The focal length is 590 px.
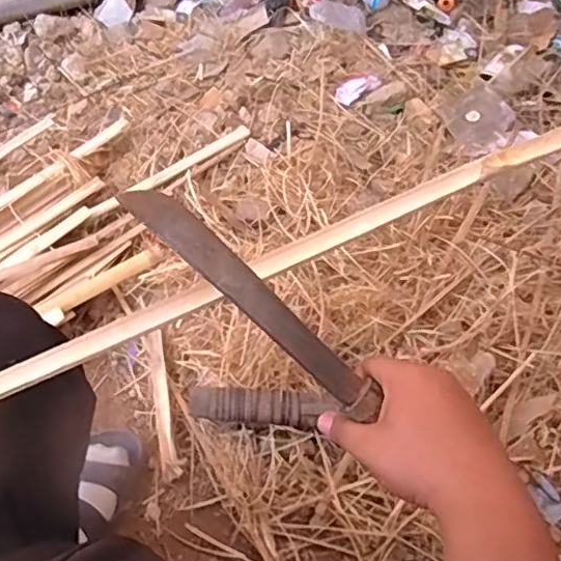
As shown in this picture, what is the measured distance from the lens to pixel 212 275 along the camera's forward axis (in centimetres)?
41.0

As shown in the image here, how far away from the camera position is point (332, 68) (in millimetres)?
1176

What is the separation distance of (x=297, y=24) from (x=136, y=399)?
852 mm

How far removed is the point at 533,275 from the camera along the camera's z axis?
0.92 metres

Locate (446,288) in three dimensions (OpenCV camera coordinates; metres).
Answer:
(0.248, 0.012, 0.903)

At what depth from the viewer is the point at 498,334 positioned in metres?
0.88

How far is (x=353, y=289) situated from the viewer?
2.903ft

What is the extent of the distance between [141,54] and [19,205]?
1.462 feet

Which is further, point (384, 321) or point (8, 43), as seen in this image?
point (8, 43)

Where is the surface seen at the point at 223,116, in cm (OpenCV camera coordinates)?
(-10.9, -31.2, 110.9)

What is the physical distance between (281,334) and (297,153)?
693mm

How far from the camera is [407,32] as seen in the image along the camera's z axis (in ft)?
4.08

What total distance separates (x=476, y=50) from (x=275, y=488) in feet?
3.10

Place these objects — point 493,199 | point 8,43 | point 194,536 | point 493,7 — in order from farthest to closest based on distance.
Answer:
point 493,7
point 8,43
point 493,199
point 194,536

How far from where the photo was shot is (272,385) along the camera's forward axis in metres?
0.83

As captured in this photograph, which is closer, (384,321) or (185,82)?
(384,321)

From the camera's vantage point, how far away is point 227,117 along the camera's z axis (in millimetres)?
1109

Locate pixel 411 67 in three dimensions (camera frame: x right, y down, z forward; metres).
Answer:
(0.261, -0.427, 1.190)

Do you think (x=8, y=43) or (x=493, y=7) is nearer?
(x=8, y=43)

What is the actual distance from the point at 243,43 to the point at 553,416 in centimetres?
91.4

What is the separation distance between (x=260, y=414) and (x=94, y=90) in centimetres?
72.5

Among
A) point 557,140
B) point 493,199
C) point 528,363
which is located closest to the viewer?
point 557,140

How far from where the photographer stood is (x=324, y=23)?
3.979 ft
